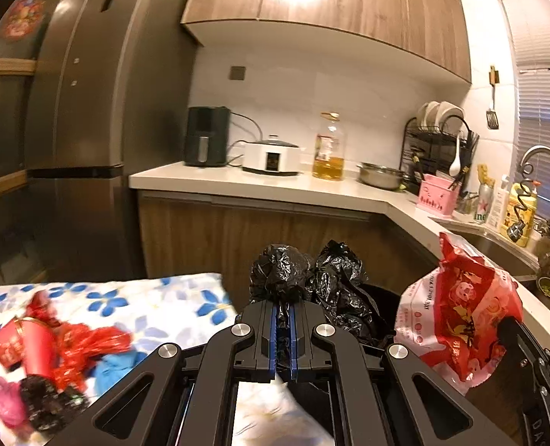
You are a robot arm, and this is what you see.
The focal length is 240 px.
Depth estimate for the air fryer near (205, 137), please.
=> 39.5 in
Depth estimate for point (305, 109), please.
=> 47.6 in
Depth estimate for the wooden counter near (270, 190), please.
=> 31.0 in
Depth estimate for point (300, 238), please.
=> 33.8 in
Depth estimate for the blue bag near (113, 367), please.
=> 8.1 in
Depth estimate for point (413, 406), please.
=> 1.5 in
